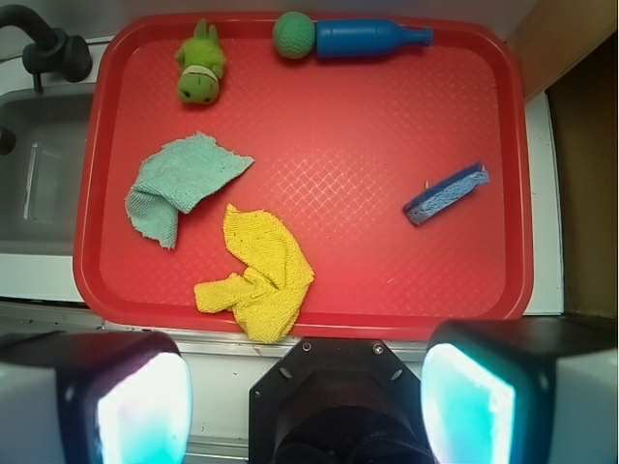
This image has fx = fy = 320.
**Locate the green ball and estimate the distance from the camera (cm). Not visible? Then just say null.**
(293, 36), 27.6 cm

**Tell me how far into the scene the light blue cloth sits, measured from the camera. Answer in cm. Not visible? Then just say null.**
roughly 26.6 cm

